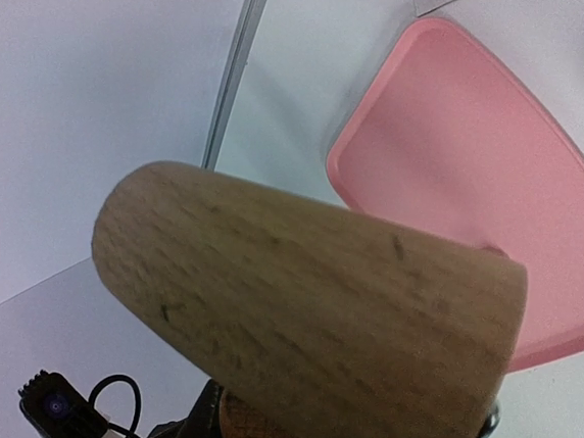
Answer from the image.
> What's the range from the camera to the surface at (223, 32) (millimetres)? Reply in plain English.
The range from the camera to the surface at (223, 32) is 421 millimetres.
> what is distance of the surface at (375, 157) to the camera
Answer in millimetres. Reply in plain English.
The distance between the lens and the surface at (375, 157) is 341 millimetres.
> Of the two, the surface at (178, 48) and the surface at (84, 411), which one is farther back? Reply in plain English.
As for the surface at (178, 48) and the surface at (84, 411), the farther away is the surface at (178, 48).
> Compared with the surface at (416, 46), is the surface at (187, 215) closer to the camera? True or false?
True
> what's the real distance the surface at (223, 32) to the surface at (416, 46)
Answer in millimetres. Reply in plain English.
The surface at (223, 32) and the surface at (416, 46) are 280 millimetres apart.
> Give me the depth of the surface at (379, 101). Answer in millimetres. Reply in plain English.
The surface at (379, 101) lies at roughly 307 millimetres from the camera.
